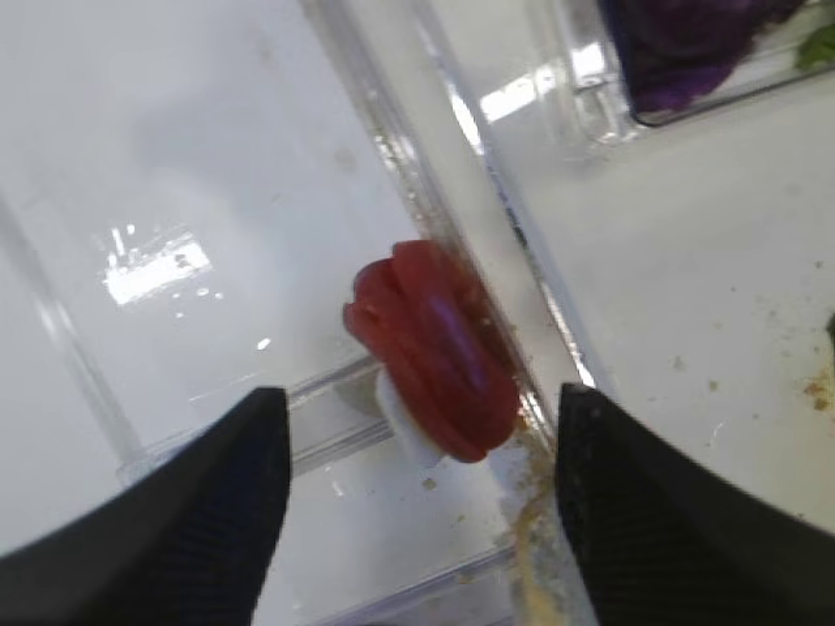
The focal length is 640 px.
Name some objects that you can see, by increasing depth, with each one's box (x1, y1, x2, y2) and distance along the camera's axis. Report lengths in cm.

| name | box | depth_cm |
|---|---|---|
| red plastic object | [343, 240, 519, 462] | 21.6 |
| purple cabbage | [608, 0, 804, 112] | 23.5 |
| clear plastic container | [548, 0, 835, 143] | 25.1 |
| clear plastic container | [416, 0, 835, 531] | 25.8 |

